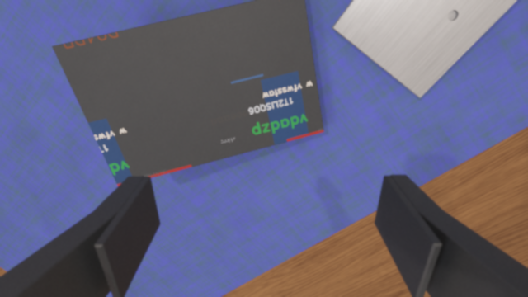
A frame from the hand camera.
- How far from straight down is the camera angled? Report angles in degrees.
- about 25 deg
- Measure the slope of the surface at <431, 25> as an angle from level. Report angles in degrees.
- about 0 deg
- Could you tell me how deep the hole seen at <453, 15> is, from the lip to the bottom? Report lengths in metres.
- about 0.005 m
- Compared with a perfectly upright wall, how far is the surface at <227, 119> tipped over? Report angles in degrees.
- about 73 deg
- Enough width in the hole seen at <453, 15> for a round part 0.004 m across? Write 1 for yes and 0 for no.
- 1
